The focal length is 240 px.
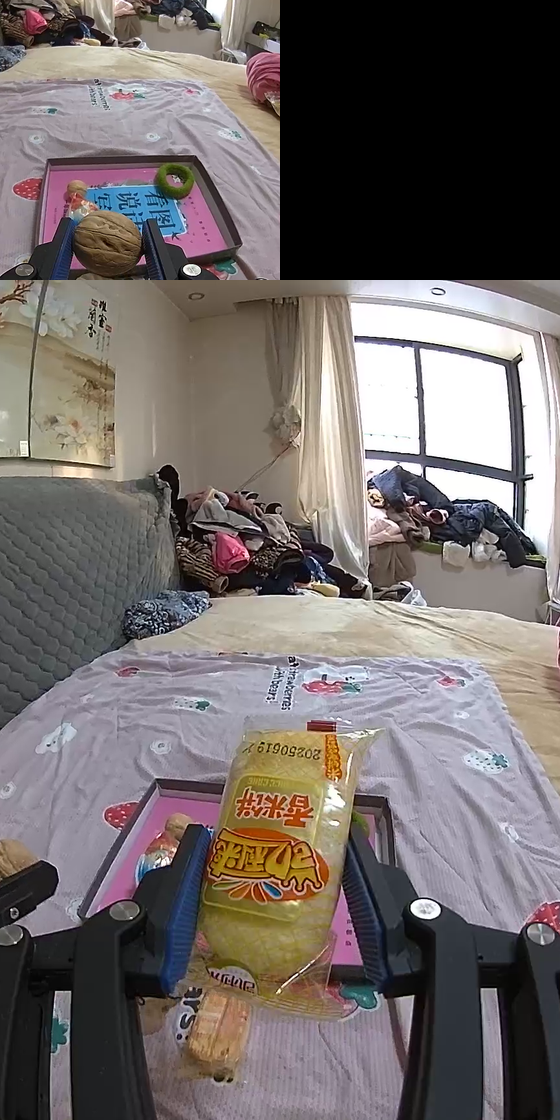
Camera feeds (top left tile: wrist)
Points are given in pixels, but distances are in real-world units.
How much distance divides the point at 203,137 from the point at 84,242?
0.547 metres

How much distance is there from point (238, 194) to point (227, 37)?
9.013ft

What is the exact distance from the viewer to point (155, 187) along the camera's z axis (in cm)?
44.0

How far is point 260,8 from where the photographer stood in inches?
102.83

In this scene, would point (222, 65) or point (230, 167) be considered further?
point (222, 65)

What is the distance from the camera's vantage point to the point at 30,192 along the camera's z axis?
0.389 meters

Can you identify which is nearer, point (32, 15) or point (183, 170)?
point (183, 170)

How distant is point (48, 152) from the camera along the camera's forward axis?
0.480 m

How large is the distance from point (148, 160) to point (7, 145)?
0.317m

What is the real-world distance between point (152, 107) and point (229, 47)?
2.511 metres

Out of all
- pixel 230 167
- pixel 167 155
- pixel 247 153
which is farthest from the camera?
pixel 247 153

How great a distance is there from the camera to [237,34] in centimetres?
268.3

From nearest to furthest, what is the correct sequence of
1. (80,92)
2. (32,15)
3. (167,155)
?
(167,155)
(80,92)
(32,15)

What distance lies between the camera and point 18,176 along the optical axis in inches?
16.18

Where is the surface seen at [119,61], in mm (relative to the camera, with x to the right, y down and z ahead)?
(-101, -427, 1238)

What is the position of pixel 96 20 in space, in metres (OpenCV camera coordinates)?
(-0.404, -1.216, 2.159)

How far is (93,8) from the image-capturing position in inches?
83.35

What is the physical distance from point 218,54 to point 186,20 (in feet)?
1.931

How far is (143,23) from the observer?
2.569 metres

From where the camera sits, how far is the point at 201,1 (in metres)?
3.095

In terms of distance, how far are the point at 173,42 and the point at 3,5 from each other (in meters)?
1.979

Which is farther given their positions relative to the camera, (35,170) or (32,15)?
(32,15)

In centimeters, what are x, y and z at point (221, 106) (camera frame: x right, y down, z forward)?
(28.7, -12.2, 80.7)
